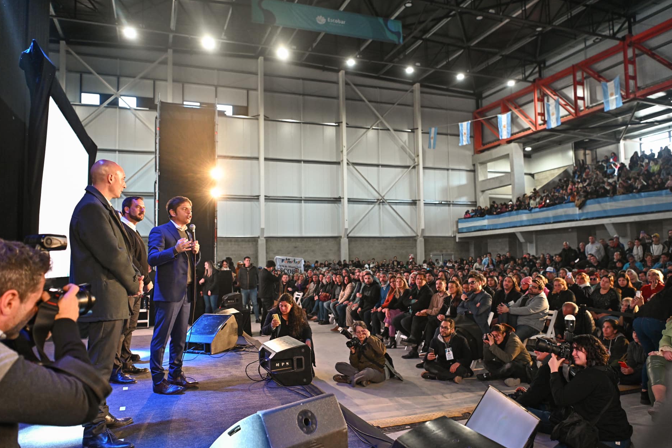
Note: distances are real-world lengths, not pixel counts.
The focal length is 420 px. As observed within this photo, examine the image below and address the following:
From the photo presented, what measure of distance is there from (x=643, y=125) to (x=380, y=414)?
1766 cm

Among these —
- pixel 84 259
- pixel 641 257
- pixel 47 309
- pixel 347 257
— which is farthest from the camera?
pixel 347 257

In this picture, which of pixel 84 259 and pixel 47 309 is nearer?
pixel 47 309

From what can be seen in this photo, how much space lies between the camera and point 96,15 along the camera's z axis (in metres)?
13.2

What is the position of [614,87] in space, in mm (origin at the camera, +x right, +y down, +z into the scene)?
(7594, -3714, 11653)

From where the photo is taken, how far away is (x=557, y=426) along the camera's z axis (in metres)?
2.59

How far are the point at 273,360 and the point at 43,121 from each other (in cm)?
258

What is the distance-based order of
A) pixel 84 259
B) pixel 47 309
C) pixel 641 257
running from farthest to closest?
pixel 641 257 → pixel 84 259 → pixel 47 309

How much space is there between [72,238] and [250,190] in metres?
13.5

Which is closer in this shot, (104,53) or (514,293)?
(514,293)

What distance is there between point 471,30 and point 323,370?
14.3 meters

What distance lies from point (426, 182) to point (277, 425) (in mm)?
17225

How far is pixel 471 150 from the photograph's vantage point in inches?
754

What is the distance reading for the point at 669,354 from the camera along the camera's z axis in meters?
3.24

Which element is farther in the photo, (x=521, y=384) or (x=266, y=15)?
(x=266, y=15)

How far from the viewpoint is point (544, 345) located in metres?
3.02

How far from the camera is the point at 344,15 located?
1122 centimetres

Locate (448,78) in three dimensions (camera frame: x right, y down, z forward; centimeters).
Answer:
(477, -617, 1807)

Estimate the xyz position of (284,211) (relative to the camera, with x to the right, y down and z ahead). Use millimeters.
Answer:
(-1953, -484, 16059)

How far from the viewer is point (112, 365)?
224 centimetres

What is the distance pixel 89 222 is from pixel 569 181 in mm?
16948

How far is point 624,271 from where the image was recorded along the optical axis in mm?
6524

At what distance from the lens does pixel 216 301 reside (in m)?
8.14
